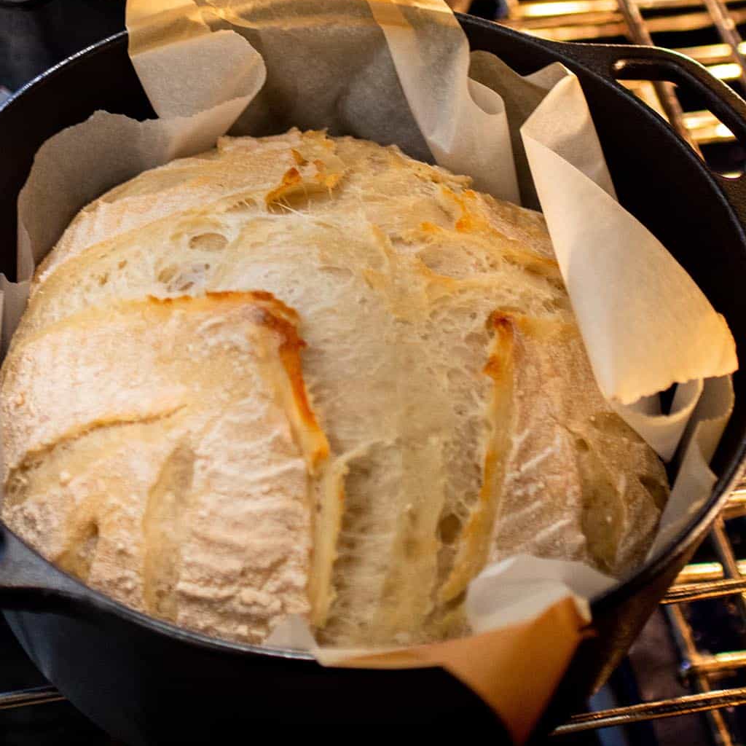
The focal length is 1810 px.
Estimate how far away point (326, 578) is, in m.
0.581
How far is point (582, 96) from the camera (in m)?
0.685
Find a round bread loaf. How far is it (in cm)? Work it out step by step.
Pixel: (312, 395)
Edges: (9, 361), (645, 443)
Size in pixels = √((645 - 9)² + (443 - 361)²) = 641 px
True size ≈ 21.8 cm
Distance from the camera = focal length · true size / size in pixels = 1810 · 21.8 / 641 = 61.6 cm
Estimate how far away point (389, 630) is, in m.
0.585
